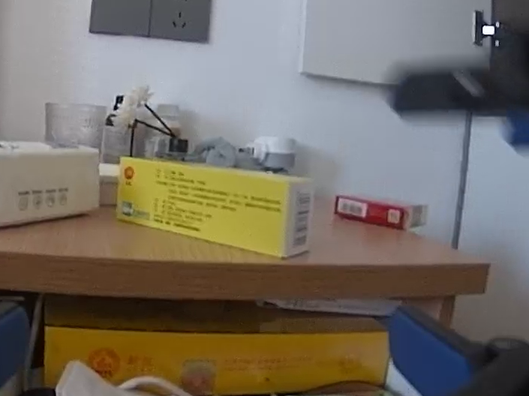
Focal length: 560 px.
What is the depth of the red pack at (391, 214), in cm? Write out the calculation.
Physical span ≈ 9.4 cm
Endpoints: (334, 206), (424, 219)
Span in the image = √((424 - 334)² + (219 - 206)²) = 91 px
Distance from the camera = focal length × physical span / span in the image = 560 × 9.4 / 91 = 57.8 cm
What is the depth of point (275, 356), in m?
0.394
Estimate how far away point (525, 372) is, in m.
0.078
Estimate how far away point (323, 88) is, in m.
0.831
